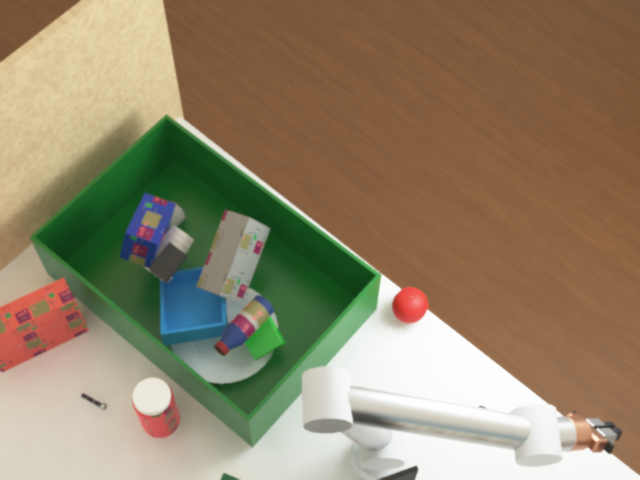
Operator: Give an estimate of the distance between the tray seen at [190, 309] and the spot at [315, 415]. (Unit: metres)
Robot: 0.54
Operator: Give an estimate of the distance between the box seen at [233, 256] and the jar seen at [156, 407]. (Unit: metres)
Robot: 0.34
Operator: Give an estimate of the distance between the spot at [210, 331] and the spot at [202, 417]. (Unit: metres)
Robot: 0.18
